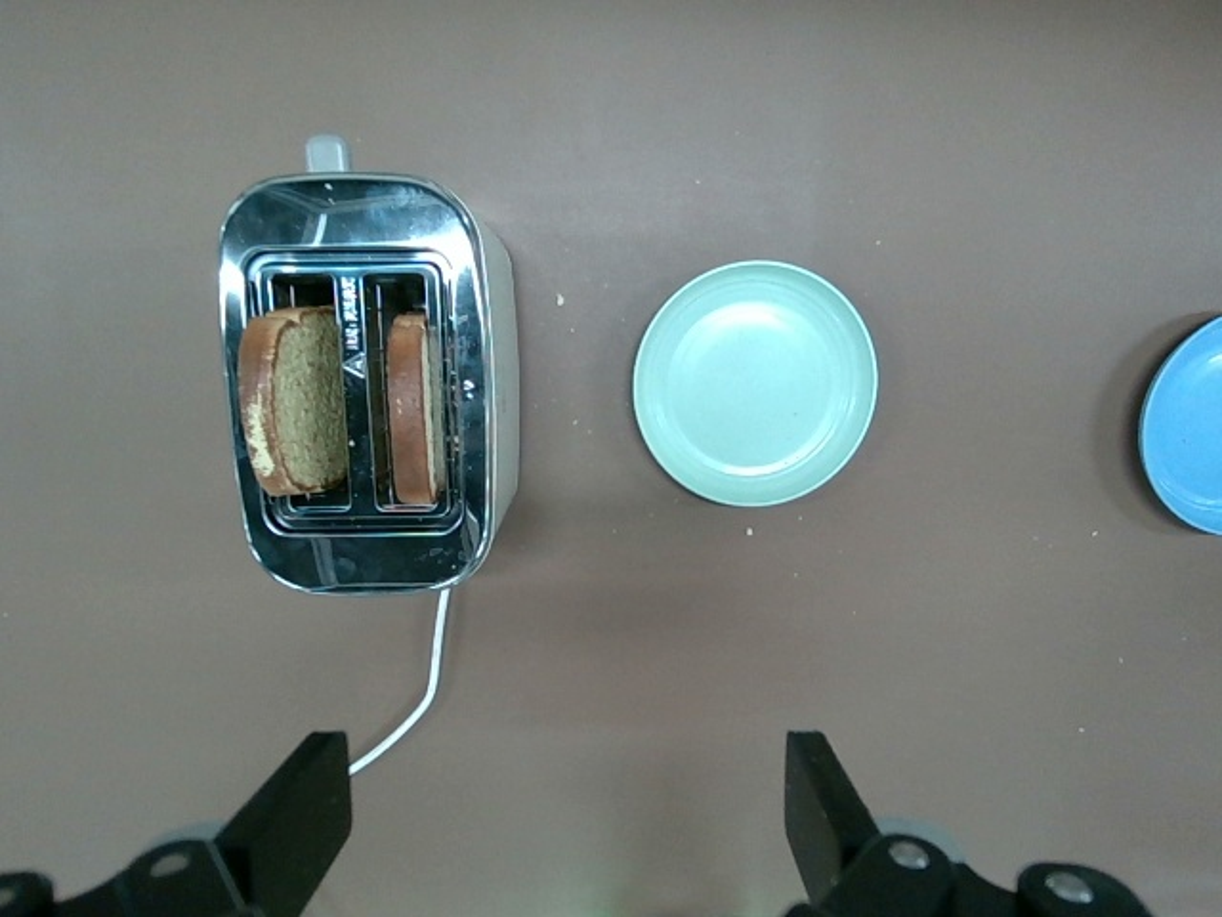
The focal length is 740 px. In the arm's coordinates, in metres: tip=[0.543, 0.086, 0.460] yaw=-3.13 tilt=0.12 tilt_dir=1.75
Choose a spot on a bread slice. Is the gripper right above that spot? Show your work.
Bread slice: at (291, 381)
Where the gripper would land: (593, 427)
Offset right in the picture ≈ -0.161 m
Offset up in the picture ≈ 0.062 m
Picture right, in the arm's axes = (cos(yaw), sin(yaw)) = (cos(-3.13), sin(-3.13)) = (-1.000, -0.012)
Picture up, in the arm's axes = (-sin(yaw), cos(yaw)) = (0.012, -1.000)
Move = offset right × picture right + offset up × picture up = -0.161 × (-1.000, -0.012) + 0.062 × (0.012, -1.000) = (0.162, -0.060) m
Goal = tip + move = (0.543, 0.086) + (0.162, -0.060) = (0.705, 0.026) m
Distance to move = √(0.162² + (-0.060)²) = 0.173 m
Lined up (within 0.02 m)? 0.173 ≥ 0.02, so no
